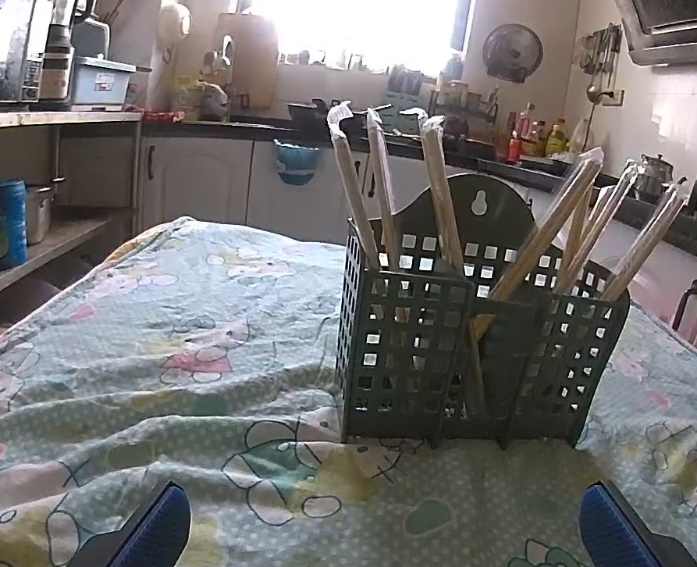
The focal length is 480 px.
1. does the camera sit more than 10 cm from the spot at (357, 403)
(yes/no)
yes
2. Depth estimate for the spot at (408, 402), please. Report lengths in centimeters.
27.9 cm
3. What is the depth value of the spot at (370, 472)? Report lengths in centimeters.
24.8 cm
